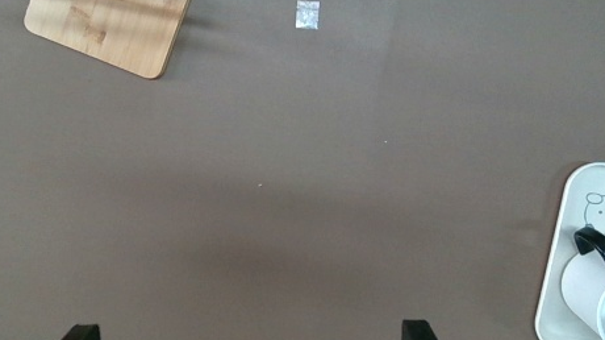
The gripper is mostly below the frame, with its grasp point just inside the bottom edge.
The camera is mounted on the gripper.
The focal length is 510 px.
The approach depth from the fingertips to the small pale scrap seen at <307, 9> is about 40.0 cm.
The off-center distance of the small pale scrap seen at <307, 9> from the gripper centerline is 3.1 cm to the right.
